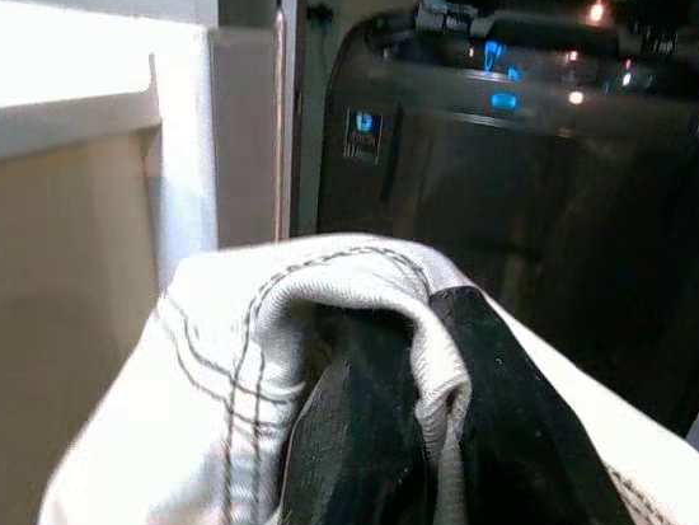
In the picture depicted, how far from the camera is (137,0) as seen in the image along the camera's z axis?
1.446ft

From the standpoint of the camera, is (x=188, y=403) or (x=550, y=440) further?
(x=188, y=403)

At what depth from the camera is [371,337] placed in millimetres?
74

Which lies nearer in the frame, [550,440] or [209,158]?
[550,440]

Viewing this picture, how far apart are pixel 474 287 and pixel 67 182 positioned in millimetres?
388

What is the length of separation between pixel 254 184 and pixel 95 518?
443 millimetres

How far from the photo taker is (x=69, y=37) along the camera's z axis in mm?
457

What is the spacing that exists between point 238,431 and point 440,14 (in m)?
0.88

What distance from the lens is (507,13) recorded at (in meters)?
0.81

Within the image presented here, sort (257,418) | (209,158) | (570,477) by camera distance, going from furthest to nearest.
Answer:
(209,158)
(257,418)
(570,477)

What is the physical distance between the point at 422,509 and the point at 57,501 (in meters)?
0.07

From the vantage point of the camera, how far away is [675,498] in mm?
83

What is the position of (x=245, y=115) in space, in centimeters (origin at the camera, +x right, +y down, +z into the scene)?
(-9.3, -13.3, 47.4)

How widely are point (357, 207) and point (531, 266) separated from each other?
188 mm

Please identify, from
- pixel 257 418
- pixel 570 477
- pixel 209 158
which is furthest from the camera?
pixel 209 158

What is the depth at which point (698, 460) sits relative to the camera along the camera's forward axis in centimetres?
8.9

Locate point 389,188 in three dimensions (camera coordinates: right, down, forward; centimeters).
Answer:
(4.1, -7.5, 52.4)

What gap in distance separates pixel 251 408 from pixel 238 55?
16.62 inches

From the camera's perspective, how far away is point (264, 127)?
0.50 metres

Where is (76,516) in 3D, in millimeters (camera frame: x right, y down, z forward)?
(-45, 43, 87)

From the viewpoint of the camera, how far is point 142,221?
18.70 inches

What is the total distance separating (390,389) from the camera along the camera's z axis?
0.07 meters
